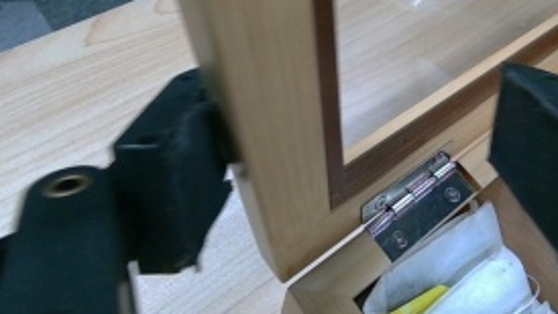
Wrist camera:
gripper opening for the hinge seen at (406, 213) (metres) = 0.018
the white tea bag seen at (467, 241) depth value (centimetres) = 15.1
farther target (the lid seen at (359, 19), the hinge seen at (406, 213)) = lid
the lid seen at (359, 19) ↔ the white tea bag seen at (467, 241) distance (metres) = 0.164
